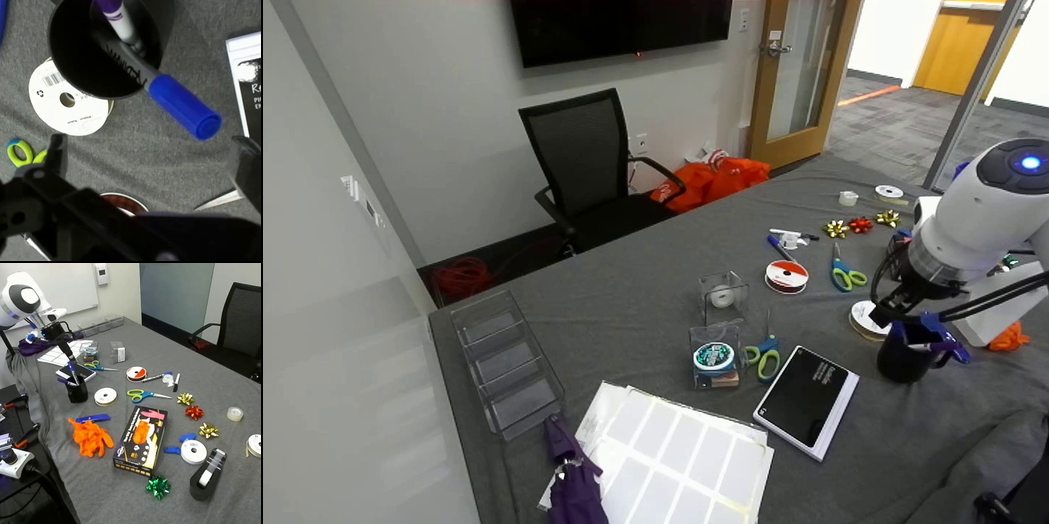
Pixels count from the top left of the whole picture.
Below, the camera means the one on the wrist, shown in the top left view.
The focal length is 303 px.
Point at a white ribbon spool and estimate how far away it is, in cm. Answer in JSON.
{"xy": [53, 99], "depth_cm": 36.5}
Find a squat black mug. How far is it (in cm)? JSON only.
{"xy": [74, 42], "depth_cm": 24.5}
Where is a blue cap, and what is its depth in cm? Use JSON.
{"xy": [181, 104], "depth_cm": 15.8}
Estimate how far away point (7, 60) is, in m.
0.380
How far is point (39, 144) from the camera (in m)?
0.440
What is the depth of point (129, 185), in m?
0.418
